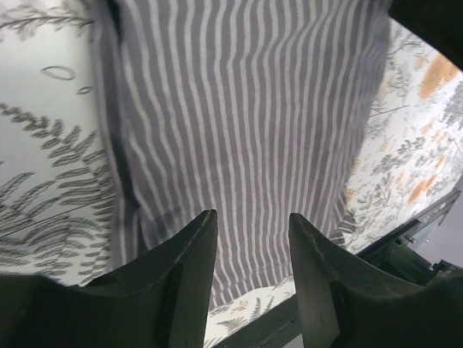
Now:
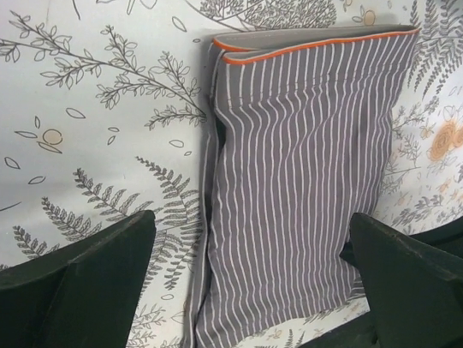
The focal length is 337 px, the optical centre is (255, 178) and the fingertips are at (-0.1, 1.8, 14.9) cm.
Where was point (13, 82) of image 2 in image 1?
out of view
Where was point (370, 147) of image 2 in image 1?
[364, 74]
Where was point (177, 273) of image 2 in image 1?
[99, 265]
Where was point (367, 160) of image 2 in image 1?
[358, 91]
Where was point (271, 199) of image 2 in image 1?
[225, 143]
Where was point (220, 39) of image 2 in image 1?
out of view
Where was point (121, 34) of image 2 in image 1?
out of view
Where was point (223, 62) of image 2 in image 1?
out of view
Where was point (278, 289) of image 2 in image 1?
[237, 258]
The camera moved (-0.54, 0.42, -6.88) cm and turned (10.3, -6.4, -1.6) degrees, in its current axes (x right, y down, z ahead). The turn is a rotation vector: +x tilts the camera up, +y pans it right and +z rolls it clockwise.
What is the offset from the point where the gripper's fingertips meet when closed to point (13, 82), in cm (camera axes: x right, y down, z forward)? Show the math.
In image 1: out of view, so can't triangulate
Estimated depth ≈ 13.1 cm
Right of the camera ≈ -9.6 cm
Down from the camera ≈ -3.8 cm
From the fingertips = (right, down, depth) − fingertips = (-9.6, -3.8, 13.1) − (-0.1, 1.8, 14.9) = (-9.5, -5.6, -1.8) cm
Would the fingertips close on that exact spot? no
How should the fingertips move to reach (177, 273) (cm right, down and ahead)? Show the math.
In image 1: (99, 265)
Lens distortion: small
Without the rotation = (99, 265) rotated by (-10.3, 6.4, 1.6) degrees = (131, 324)
Parallax in y = 324 − 273 = 51 px
Pixels from centre = 324 − 178 = 146 px
Depth = (focal length × move down − pixels from centre × move ahead) ÷ parallax = (337 × 0.42 − 146 × (-6.88)) ÷ 51 = (141.54 − (-1004.48)) ÷ 51 = 1146.02 ÷ 51 = 22.5 cm
Right of the camera = (x − centre x) × depth ÷ focal length = (177 − 255) × 22.5 ÷ 337 = -5.2 cm
Down from the camera = (y − centre y) × depth ÷ focal length = (273 − 178) × 22.5 ÷ 337 = 6.3 cm
From the fingertips = (right, down, depth) − fingertips = (-5.2, 6.3, 22.5) − (-0.1, 1.8, 14.9) = (-5.1, 4.5, 7.6) cm
Would the fingertips close on that exact spot? no
